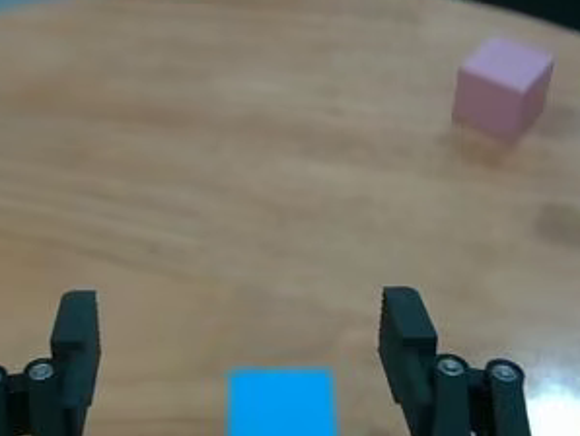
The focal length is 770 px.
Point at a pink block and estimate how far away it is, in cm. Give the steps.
Pixel: (505, 76)
Opposite edges: (487, 131), (517, 42)
Size in pixels = √((517 - 487)² + (131 - 42)²) = 94 px
Actual size ≈ 4.2 cm
Depth = focal length × actual size / size in pixels = 770 × 4.2 / 94 = 34.4 cm
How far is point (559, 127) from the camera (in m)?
0.341
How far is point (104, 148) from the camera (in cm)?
35.9
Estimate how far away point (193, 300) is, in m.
0.286
